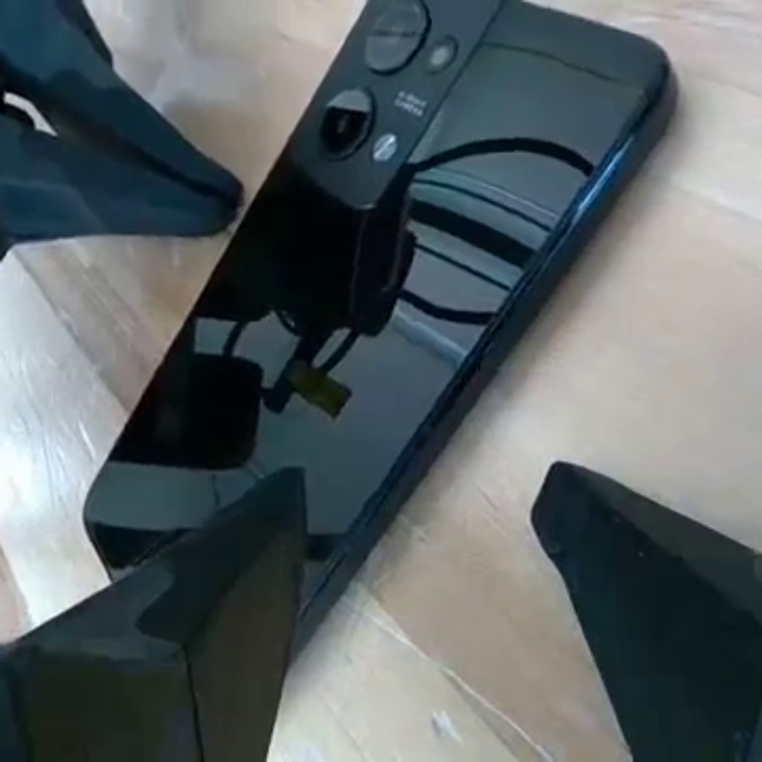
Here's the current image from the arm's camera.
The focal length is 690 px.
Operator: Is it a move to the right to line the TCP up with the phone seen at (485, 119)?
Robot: yes
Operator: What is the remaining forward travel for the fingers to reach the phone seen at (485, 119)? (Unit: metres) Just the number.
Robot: 0.041
